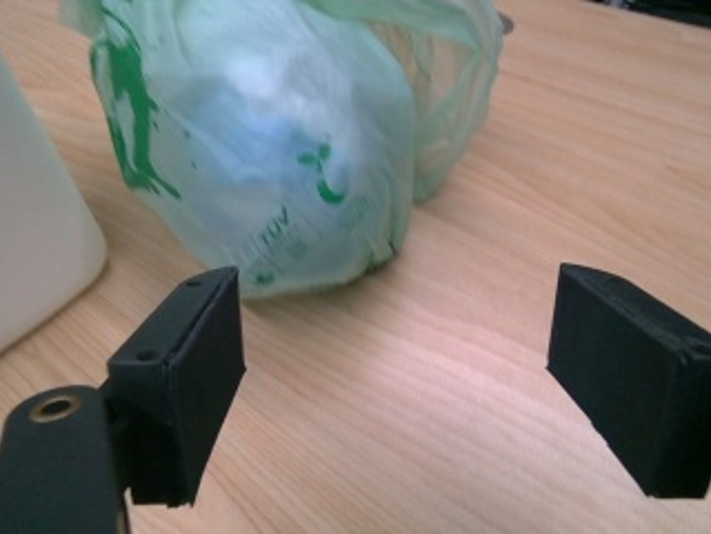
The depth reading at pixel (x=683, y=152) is 295 mm.
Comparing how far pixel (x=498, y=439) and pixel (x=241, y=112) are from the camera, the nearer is pixel (x=241, y=112).
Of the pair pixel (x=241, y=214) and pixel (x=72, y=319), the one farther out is pixel (x=72, y=319).
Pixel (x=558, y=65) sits 359 mm from the camera.
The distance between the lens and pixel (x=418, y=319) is 228 mm.
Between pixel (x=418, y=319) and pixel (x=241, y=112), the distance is 122 mm.
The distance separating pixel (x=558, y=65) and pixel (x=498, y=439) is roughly 291 mm.
